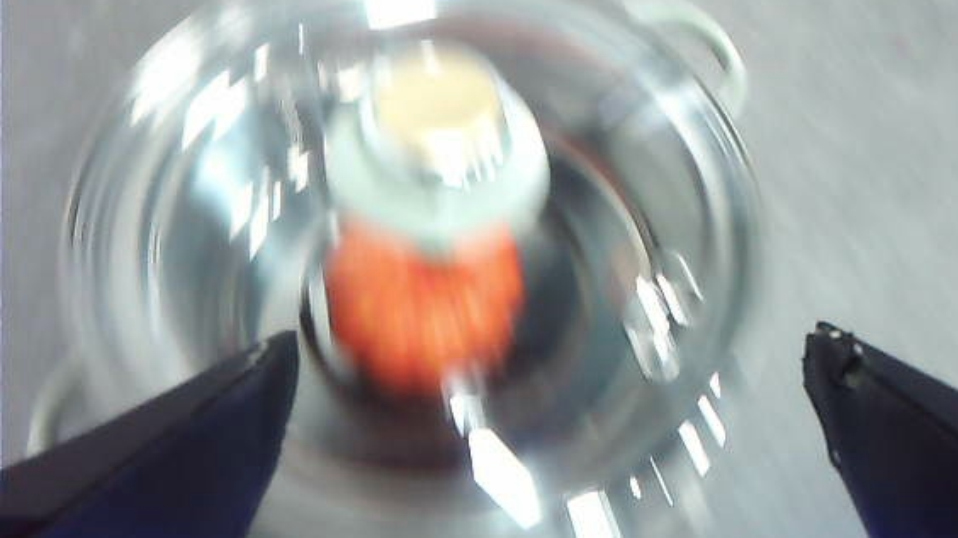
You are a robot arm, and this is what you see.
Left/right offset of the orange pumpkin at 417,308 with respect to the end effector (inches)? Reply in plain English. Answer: The arm's lateral step to align the jaws with the orange pumpkin at 417,308 is 2.1 inches left.
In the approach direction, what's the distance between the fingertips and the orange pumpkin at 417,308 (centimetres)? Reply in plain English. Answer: Looking down the gripper's axis, the fingertips are behind the orange pumpkin at 417,308 by 15.1 centimetres.
